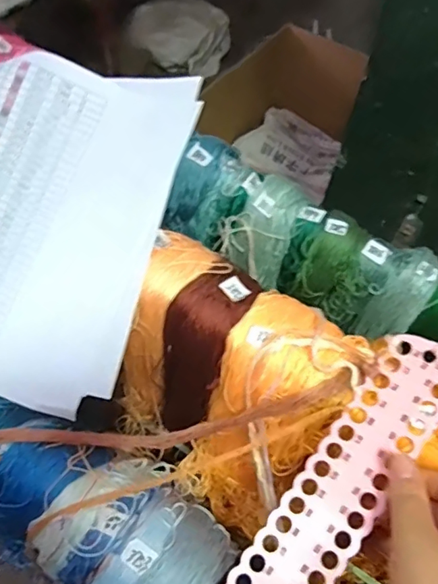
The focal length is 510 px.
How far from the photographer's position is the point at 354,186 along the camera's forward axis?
1.13 meters

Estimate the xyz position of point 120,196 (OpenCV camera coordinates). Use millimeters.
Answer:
(-85, -80, 444)

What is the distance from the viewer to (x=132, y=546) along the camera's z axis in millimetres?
348

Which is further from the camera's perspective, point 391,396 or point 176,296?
point 176,296

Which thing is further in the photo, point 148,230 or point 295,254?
point 295,254

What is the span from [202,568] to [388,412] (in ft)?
0.57

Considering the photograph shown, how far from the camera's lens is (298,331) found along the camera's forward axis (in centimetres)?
39.3

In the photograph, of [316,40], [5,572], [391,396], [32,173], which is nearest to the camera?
[391,396]

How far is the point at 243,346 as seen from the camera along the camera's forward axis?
0.40 m

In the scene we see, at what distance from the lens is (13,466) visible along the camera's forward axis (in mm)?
383

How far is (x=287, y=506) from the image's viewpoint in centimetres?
34.8

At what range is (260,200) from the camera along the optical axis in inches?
23.26

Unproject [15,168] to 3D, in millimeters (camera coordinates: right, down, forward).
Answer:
(-182, -109, 463)

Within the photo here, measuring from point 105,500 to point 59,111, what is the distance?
0.34 m

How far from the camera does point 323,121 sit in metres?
1.99

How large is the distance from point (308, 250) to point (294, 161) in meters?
1.33

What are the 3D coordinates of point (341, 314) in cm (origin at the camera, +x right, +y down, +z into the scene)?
(14.2, 2.8, 59.5)

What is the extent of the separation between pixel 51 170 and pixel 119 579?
0.34 meters

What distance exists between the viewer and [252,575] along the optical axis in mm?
329

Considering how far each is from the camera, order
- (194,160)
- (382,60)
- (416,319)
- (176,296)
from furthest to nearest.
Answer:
(382,60)
(194,160)
(416,319)
(176,296)

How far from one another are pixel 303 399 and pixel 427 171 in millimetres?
792

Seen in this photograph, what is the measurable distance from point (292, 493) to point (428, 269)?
0.30 metres

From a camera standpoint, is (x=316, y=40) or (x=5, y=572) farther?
(x=316, y=40)
